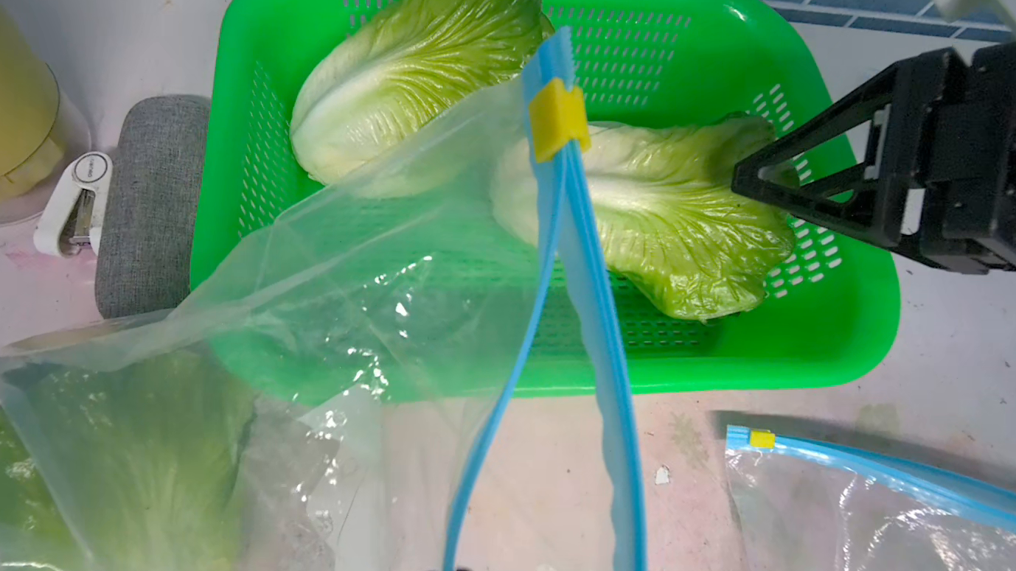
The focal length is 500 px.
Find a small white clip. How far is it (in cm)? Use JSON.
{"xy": [86, 175], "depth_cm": 32.0}
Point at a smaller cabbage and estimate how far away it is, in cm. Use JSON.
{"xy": [691, 239], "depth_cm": 27.3}
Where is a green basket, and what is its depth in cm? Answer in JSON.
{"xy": [686, 52], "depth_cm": 34.7}
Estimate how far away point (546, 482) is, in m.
0.312
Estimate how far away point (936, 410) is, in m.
0.362
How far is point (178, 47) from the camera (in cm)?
39.2
